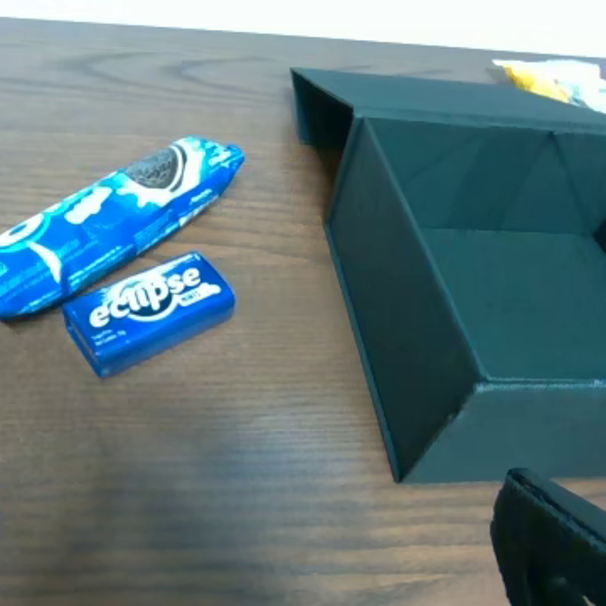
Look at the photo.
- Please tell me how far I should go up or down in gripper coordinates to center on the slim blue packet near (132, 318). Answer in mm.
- Down: 47 millimetres.
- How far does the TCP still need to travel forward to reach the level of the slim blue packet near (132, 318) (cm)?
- 15.8 centimetres.
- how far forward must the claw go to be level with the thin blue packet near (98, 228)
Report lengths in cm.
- 19.7 centimetres.
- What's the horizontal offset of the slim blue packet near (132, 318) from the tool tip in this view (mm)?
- Left: 50 millimetres.
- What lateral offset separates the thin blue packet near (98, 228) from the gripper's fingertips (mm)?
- Left: 71 millimetres.
